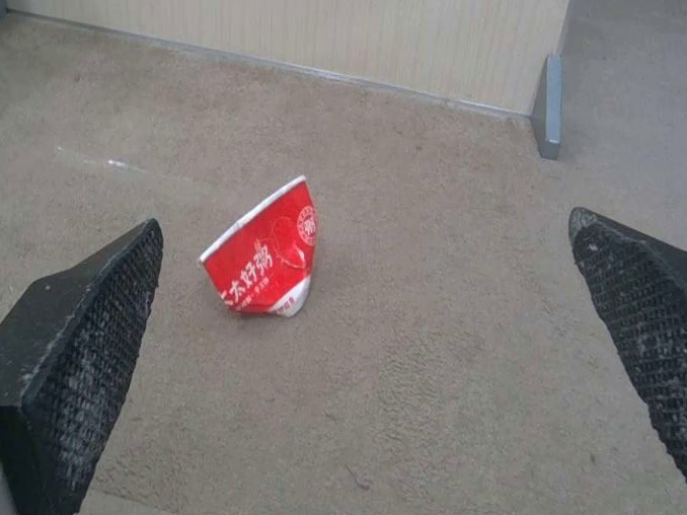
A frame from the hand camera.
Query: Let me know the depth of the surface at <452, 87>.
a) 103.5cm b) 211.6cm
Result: a
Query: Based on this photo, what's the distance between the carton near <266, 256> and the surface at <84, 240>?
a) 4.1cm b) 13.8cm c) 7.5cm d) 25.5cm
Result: d
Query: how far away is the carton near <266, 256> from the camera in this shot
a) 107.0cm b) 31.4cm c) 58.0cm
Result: c
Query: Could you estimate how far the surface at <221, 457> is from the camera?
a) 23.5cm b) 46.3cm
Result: b
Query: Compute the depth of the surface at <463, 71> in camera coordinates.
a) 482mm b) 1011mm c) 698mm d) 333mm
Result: b
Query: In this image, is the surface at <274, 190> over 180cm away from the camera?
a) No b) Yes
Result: a
